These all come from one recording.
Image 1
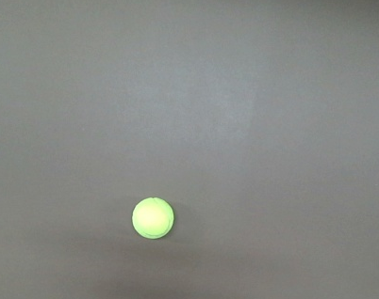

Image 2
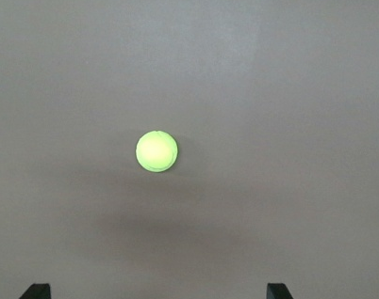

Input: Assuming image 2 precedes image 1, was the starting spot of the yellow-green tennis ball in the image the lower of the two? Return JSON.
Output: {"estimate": "no"}
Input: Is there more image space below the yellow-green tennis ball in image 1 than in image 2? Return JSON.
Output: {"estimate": "no"}
